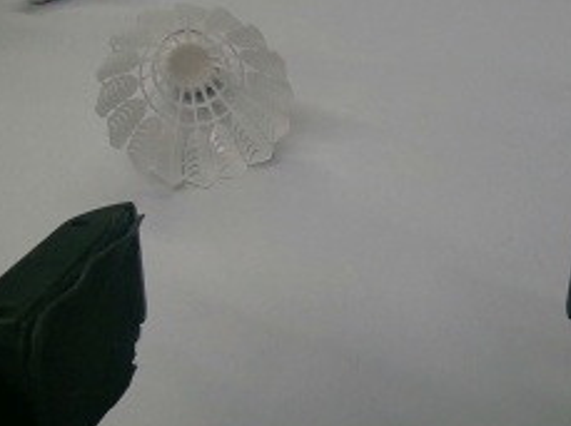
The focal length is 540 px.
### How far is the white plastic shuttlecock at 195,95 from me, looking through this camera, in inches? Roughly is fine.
7 in.

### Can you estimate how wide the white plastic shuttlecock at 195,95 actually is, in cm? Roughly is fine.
Around 6 cm across.

